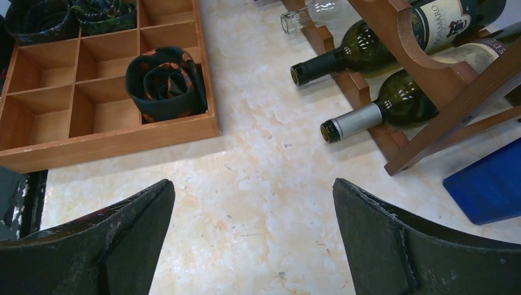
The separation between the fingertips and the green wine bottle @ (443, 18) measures 14.0 inches.
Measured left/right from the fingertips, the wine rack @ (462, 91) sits 6.3 inches to the right.
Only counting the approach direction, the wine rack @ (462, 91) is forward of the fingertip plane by 3.3 inches.
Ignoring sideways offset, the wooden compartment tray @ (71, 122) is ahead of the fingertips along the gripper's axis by 5.8 inches.
